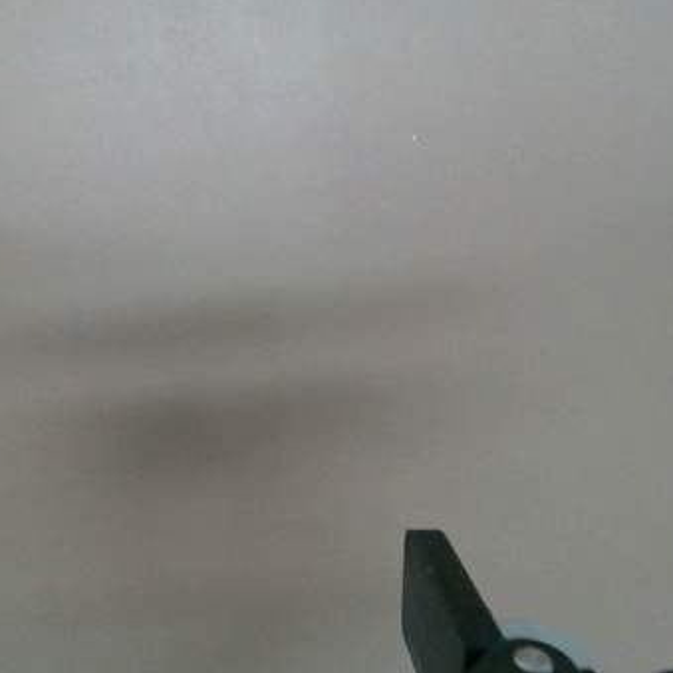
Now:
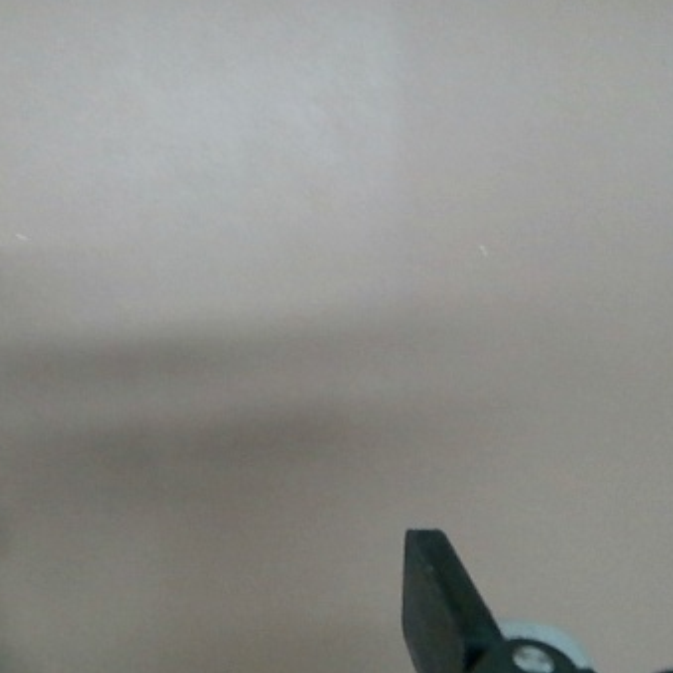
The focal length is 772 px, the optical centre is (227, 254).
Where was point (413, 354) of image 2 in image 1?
[347, 246]
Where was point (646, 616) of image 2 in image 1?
[584, 503]
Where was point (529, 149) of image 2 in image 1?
[459, 32]
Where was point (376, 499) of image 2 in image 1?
[313, 393]
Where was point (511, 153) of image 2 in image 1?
[441, 37]
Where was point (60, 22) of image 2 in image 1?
out of view
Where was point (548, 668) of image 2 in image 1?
on the gripper
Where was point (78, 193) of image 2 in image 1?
[1, 90]
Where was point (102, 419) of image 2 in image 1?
[37, 319]
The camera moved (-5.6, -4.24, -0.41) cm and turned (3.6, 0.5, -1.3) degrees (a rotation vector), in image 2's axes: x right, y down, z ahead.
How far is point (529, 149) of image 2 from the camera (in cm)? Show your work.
Same point in image 1: (459, 32)
Lens distortion: small
Without the rotation = (459, 32) rotated by (-3.6, -0.5, 1.3) degrees = (452, 89)
Parallax in x = 452 - 529 = -77 px
Pixels from centre = 452 - 227 = 225 px
Depth = (focal length × move right - pixels from centre × move ahead) / parallax = (772 × (-5.6) - 225 × (-0.41)) / (-77) = (-4323.2 - (-92.25)) / (-77) = -4230.95 / (-77) = 54.9 cm
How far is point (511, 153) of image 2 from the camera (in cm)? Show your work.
Same point in image 1: (441, 37)
Lens distortion: small
Without the rotation = (441, 37) rotated by (-3.6, -0.5, 1.3) degrees = (435, 94)
Parallax in x = 435 - 511 = -76 px
Pixels from centre = 435 - 227 = 208 px
Depth = (focal length × move right - pixels from centre × move ahead) / parallax = (772 × (-5.6) - 208 × (-0.41)) / (-76) = (-4323.2 - (-85.28)) / (-76) = -4237.92 / (-76) = 55.8 cm
